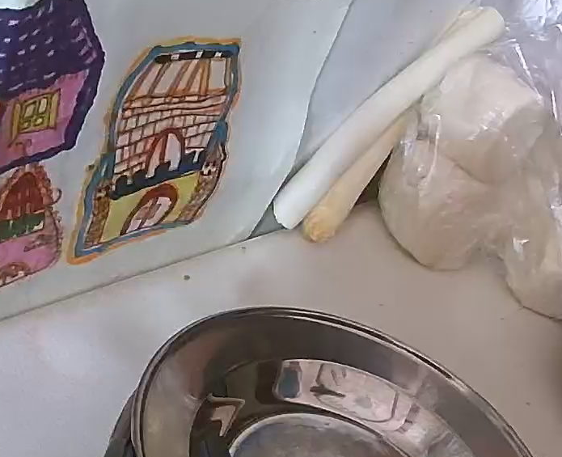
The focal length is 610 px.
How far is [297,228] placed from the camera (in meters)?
0.385

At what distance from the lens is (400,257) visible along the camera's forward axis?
0.419 m

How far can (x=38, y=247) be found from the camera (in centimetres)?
22.8

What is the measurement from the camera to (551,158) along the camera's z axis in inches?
15.08

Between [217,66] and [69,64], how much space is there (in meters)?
0.080

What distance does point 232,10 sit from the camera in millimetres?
242

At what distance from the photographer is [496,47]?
0.396m

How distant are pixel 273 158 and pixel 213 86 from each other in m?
0.076

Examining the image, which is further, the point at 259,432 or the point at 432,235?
the point at 432,235

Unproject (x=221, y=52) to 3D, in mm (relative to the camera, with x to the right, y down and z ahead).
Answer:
(-23, -77, 254)

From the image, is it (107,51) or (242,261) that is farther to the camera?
(242,261)

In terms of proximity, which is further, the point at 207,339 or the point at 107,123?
the point at 107,123

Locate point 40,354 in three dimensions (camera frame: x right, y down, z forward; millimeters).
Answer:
(-96, 50, 225)

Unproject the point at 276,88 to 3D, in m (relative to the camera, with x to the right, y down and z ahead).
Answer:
(-0.001, -0.071, 0.302)

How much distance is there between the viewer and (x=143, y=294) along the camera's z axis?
27.9 cm

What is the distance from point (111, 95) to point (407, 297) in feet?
0.769

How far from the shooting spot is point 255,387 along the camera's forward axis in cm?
20.7

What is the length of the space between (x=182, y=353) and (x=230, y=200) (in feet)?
0.484

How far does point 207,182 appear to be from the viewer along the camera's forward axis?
295 mm

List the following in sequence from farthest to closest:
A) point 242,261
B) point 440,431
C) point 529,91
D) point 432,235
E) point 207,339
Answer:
point 432,235, point 529,91, point 242,261, point 440,431, point 207,339

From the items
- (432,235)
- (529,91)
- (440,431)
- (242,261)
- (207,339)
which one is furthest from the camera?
(432,235)

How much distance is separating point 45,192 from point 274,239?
173 millimetres

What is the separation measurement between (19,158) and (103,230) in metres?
0.066
